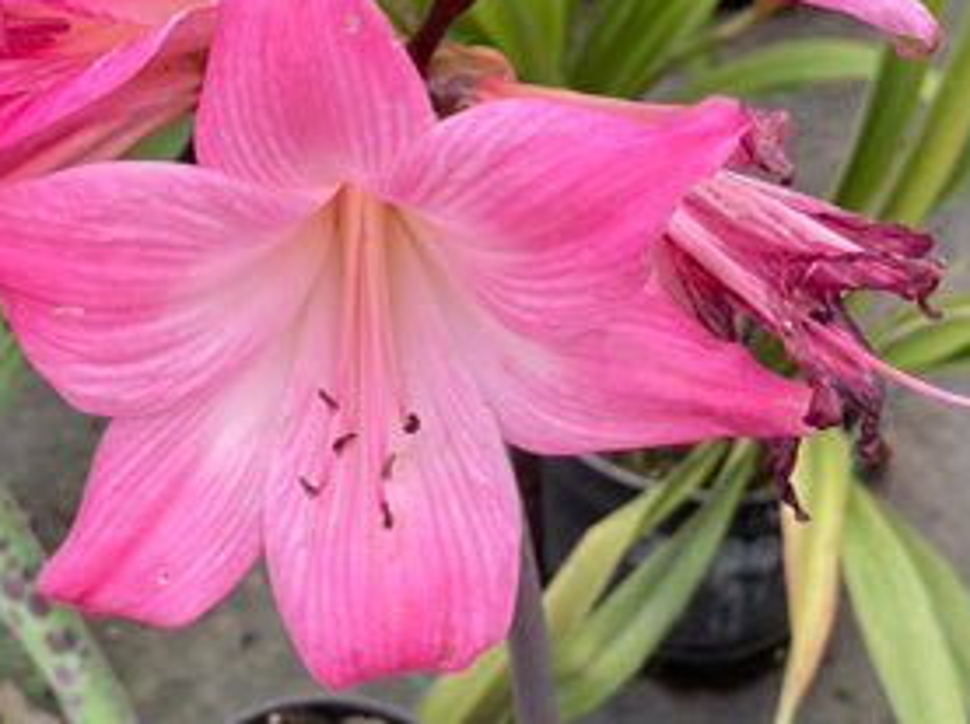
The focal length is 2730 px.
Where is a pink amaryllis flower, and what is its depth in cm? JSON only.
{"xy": [355, 327], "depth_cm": 41.3}
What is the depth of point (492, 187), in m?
0.377
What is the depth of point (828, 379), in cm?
39.0
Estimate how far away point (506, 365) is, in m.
0.407
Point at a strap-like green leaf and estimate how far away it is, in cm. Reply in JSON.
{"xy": [919, 673], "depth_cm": 64.6}
